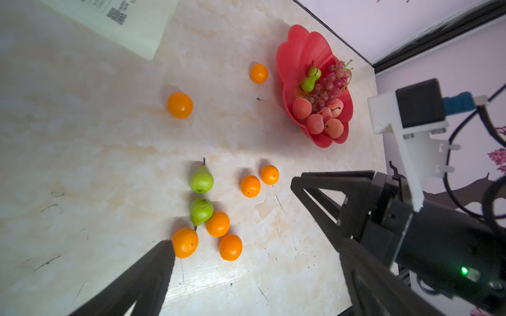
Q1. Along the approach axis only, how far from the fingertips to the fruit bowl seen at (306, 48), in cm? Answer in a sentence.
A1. The along-axis distance from the fingertips to the fruit bowl seen at (306, 48) works out to 40.2 cm.

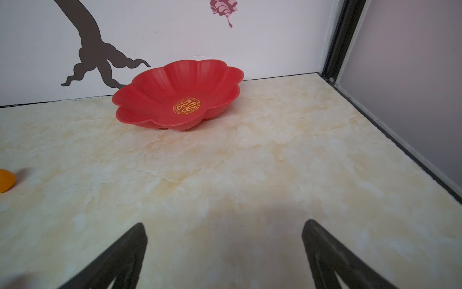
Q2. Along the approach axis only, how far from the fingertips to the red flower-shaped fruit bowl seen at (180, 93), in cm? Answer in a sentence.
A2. The along-axis distance from the fingertips to the red flower-shaped fruit bowl seen at (180, 93) works out to 33.9 cm.

